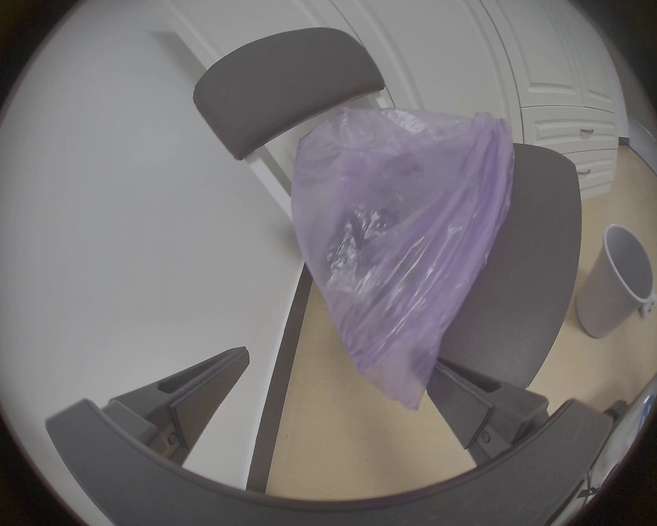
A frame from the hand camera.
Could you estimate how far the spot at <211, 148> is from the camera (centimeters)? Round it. 51 centimeters
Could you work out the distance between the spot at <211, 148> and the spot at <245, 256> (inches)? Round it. 17 inches
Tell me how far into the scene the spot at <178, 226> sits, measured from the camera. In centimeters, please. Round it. 36 centimeters
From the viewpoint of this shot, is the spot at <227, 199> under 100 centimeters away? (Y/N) Y
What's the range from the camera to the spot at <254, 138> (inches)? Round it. 10 inches
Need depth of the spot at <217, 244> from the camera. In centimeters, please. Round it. 51 centimeters
